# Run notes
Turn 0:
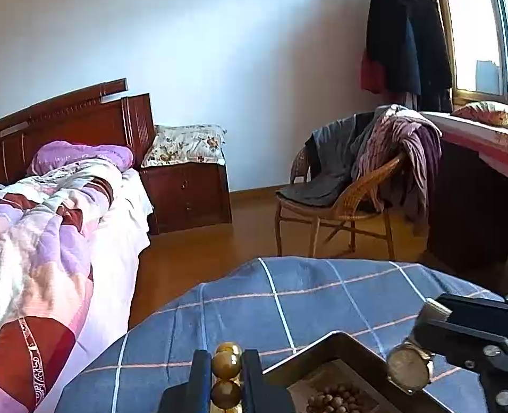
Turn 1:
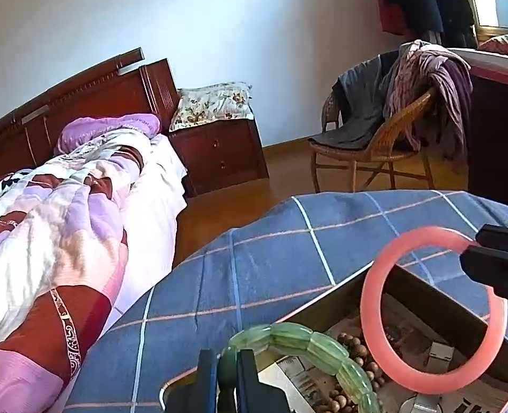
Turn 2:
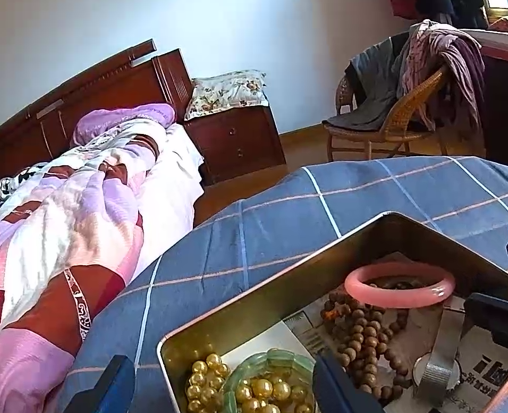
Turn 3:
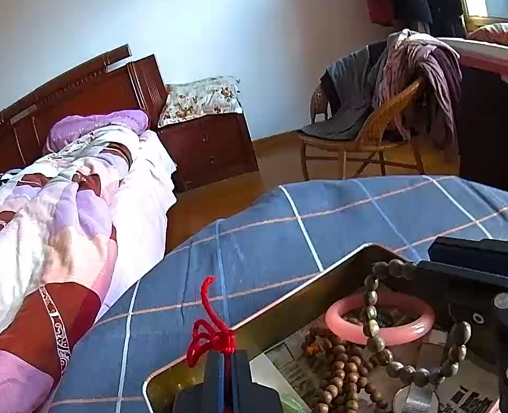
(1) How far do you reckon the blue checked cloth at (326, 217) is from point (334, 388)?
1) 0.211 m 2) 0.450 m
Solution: 1
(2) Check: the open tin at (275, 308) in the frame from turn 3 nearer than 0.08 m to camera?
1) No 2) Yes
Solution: 1
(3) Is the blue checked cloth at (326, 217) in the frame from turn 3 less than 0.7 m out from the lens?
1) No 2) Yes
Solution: 2
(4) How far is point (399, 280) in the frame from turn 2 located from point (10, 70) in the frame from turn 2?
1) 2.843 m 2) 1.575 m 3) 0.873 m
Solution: 1
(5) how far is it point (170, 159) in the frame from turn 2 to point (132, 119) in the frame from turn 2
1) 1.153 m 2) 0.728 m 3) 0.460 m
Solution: 3
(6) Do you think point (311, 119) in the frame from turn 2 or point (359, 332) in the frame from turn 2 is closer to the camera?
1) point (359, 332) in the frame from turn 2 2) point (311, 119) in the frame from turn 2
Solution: 1
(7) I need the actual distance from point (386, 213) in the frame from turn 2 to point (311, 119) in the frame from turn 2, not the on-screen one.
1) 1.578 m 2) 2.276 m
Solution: 2
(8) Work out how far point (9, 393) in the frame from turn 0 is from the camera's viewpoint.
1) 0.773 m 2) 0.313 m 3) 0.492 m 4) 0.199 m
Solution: 2
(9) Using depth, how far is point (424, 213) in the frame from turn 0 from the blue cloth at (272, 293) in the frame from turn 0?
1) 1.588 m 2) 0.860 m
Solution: 2
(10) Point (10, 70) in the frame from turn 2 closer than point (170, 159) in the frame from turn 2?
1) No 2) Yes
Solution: 1
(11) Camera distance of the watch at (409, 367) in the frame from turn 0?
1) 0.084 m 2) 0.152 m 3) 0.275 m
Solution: 2
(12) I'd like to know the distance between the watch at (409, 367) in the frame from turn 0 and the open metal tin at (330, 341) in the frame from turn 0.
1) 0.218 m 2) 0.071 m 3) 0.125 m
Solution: 3
